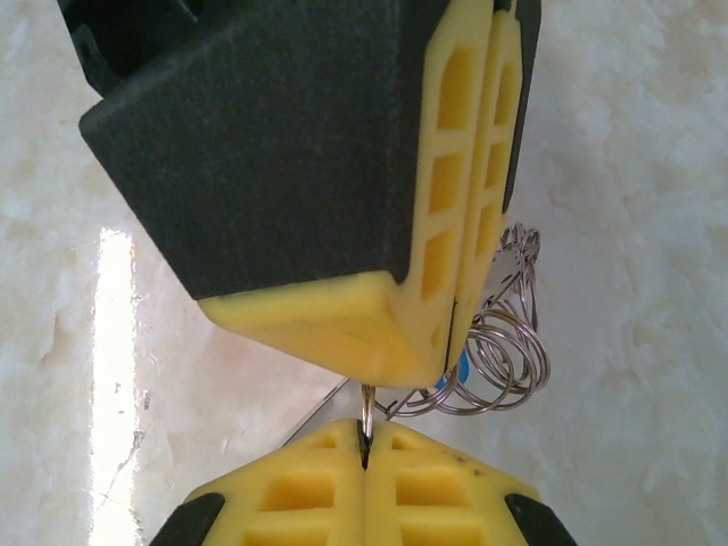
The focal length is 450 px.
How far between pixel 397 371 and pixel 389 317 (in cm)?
2.1

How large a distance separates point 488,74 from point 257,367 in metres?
0.178

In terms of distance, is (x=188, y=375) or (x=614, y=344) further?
(x=614, y=344)

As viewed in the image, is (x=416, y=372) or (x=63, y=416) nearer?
(x=416, y=372)

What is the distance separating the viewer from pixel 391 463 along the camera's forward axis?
72mm

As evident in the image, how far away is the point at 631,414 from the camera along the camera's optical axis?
0.222m

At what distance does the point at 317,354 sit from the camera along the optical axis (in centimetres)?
7.2

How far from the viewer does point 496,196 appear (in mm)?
85

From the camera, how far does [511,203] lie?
0.819ft

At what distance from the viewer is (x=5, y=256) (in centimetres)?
21.9

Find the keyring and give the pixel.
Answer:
(501, 364)

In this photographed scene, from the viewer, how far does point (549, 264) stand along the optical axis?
0.791 ft

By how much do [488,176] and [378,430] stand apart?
0.052 metres

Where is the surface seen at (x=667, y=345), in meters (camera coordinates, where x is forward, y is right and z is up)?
(0.234, 0.160, -0.036)

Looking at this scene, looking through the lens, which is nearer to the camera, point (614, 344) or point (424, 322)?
point (424, 322)

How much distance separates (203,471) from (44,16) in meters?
0.272

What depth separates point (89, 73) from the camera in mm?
74

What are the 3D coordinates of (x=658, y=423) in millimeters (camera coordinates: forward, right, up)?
(222, 147, -73)
